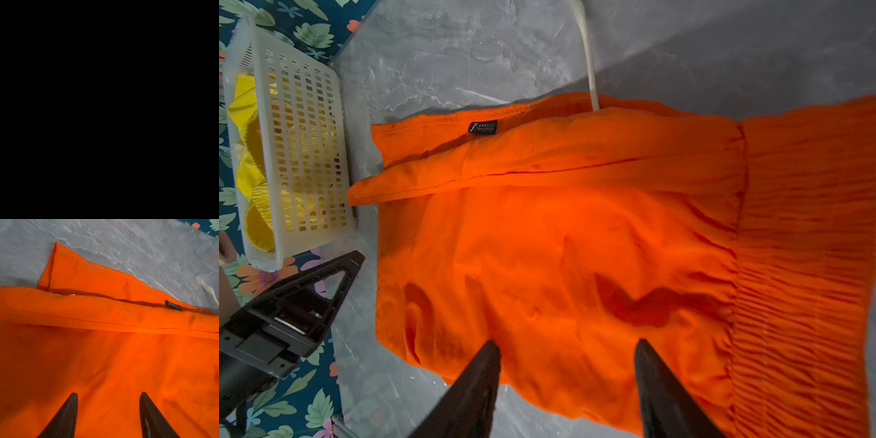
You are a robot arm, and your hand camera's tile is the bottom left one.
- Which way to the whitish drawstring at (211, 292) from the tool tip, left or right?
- Right.
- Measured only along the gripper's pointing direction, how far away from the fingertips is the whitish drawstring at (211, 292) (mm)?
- 256mm.
